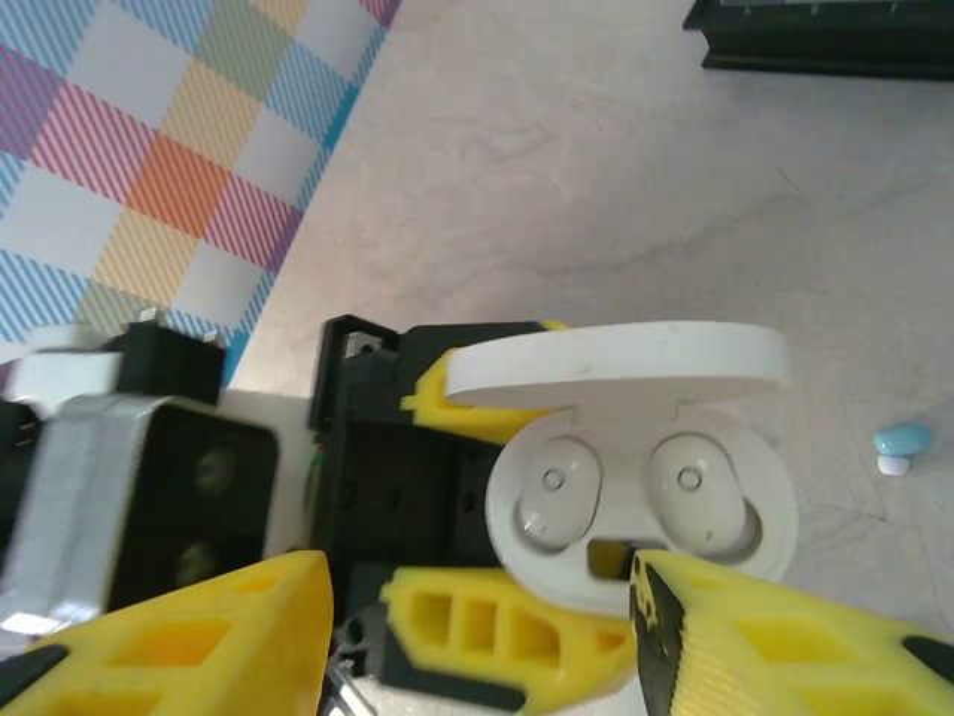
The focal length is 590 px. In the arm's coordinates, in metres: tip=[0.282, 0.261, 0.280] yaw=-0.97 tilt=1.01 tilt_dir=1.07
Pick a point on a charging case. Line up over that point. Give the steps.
Charging case: at (641, 492)
Going straight down, the gripper lands at: (563, 585)
Offset right in the image ≈ 0.018 m
Offset up in the image ≈ 0.016 m
Image right, in the arm's axes = (cos(yaw), sin(yaw)) = (cos(-0.97), sin(-0.97)) = (0.565, -0.825)
Image up, in the arm's axes = (-sin(yaw), cos(yaw)) = (0.825, 0.565)
Move = offset right * image right + offset up * image up = 0.018 * (0.565, -0.825) + 0.016 * (0.825, 0.565) = (0.023, -0.006) m
New position = tip + move = (0.282, 0.261) + (0.023, -0.006) = (0.305, 0.255) m
Distance to move = sqrt(0.023^2 + (-0.006)^2) = 0.024 m
Lined up before moving (within 0.02 m)? 0.024 >= 0.02, so no
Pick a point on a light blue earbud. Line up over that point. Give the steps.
Light blue earbud: at (899, 442)
Going straight down, the gripper lands at: (563, 585)
Offset right in the image ≈ 0.062 m
Offset up in the image ≈ 0.066 m
Image right, in the arm's axes = (cos(yaw), sin(yaw)) = (cos(-0.97), sin(-0.97)) = (0.565, -0.825)
Image up, in the arm's axes = (-sin(yaw), cos(yaw)) = (0.825, 0.565)
Move = offset right * image right + offset up * image up = 0.062 * (0.565, -0.825) + 0.066 * (0.825, 0.565) = (0.089, -0.014) m
New position = tip + move = (0.282, 0.261) + (0.089, -0.014) = (0.371, 0.247) m
Distance to move = sqrt(0.089^2 + (-0.014)^2) = 0.090 m
Lined up before moving (within 0.02 m)? 0.090 >= 0.02, so no
